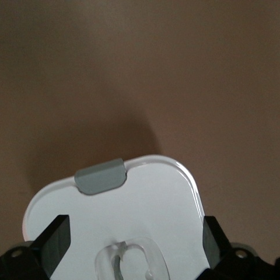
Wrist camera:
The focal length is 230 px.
> Distance of the handle near <131, 263> from the lens?
Options: 18.9 centimetres | 31.0 centimetres
31.0 centimetres
> Pixel <231, 152> or the clip near <100, 176>, which one's closer?
Options: the clip near <100, 176> | pixel <231, 152>
the clip near <100, 176>
> Which has the larger distance to the camera, pixel <48, 194> or pixel <218, 125>?
Options: pixel <48, 194> | pixel <218, 125>
pixel <218, 125>
> 20 centimetres — is pixel <247, 18> closer than that to the camera?
Options: Yes | No
No
> So how far away from us is the lid near <149, 199> in this picture?
Options: 29.8 centimetres | 58.5 centimetres
29.8 centimetres
> depth of pixel <203, 68>
Options: 126.0 centimetres | 73.9 centimetres | 43.4 centimetres | 25.4 centimetres
43.4 centimetres
> distance from the handle near <131, 263> to pixel <196, 18>?
Options: 43.2 centimetres | 77.1 centimetres
43.2 centimetres
